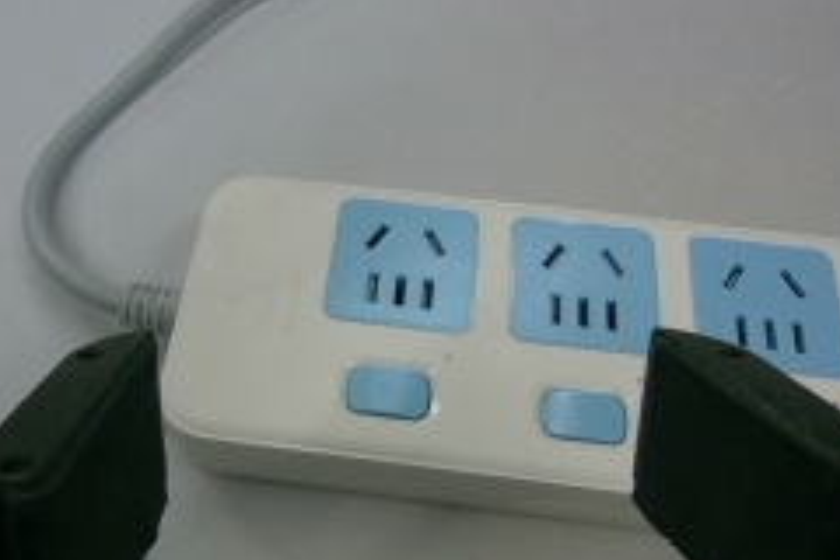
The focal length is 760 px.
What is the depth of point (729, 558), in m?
0.08
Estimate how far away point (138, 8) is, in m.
0.26
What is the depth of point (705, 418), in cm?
8.6
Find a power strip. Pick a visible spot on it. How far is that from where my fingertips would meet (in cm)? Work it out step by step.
Where the fingertips would meet: pixel (408, 376), depth ≈ 11.4 cm
Power strip: pixel (407, 351), depth ≈ 17.1 cm
Forward = object depth − fingertip depth = 17.1 − 11.4 = 5.7 cm
Right of the fingertips ≈ 0.5 cm
Down from the fingertips ≈ -0.2 cm
Straight-line distance = √(forward² + right² + down²) = √(5.7² + 0.5² + (-0.2)²) = 5.7 cm
